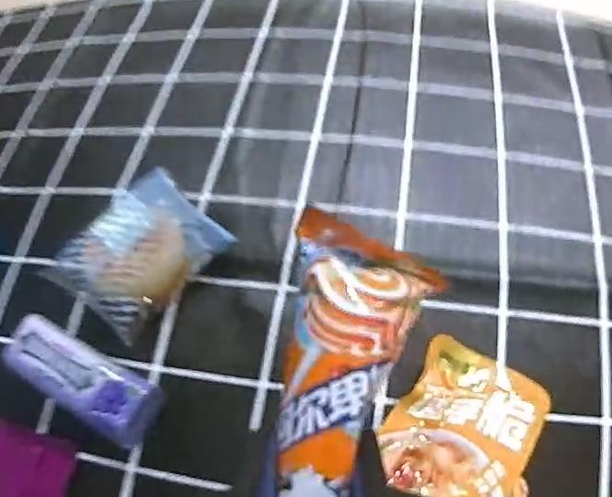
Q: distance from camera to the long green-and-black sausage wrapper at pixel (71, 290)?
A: No long green-and-black sausage wrapper in this image.
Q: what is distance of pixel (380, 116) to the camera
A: ~31.2 centimetres.
